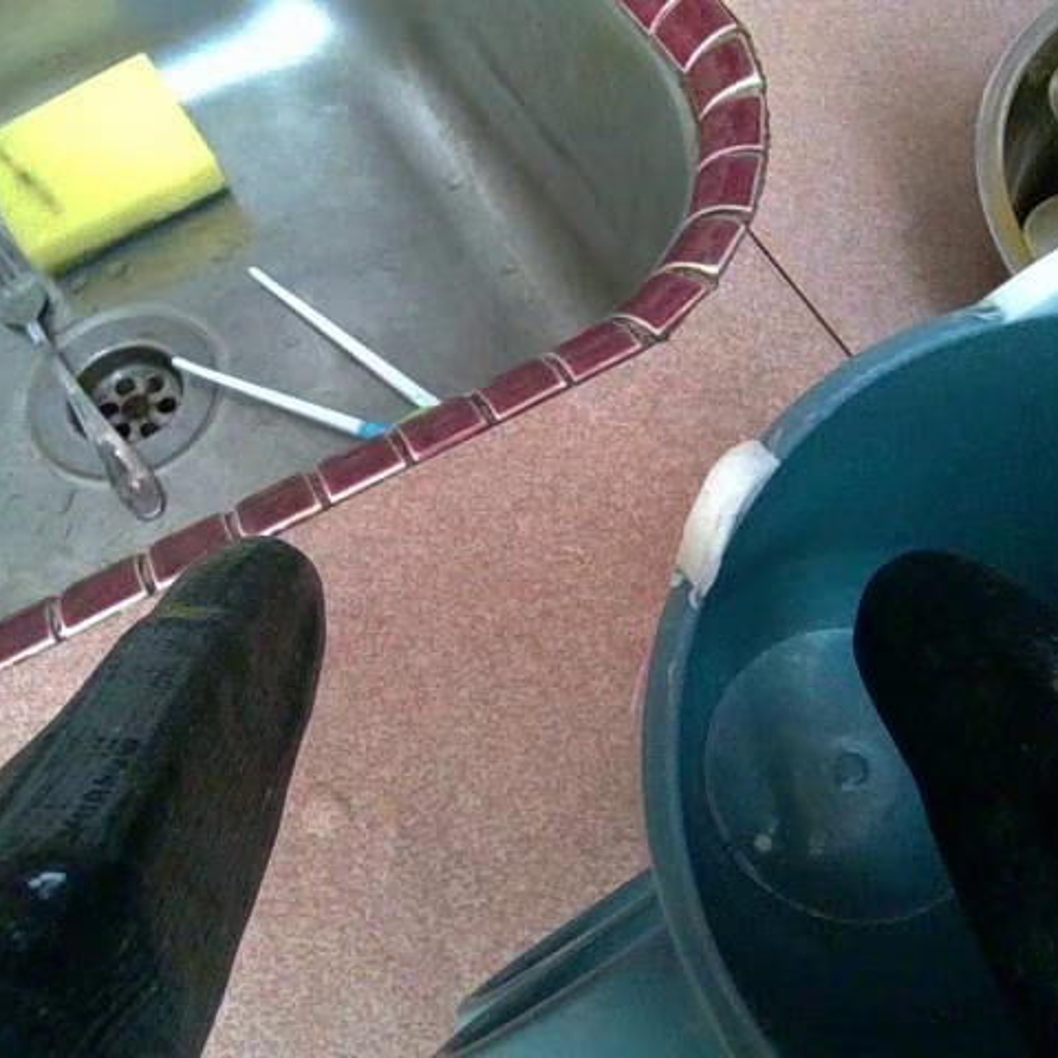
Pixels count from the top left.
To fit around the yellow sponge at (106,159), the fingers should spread 0.090 m.
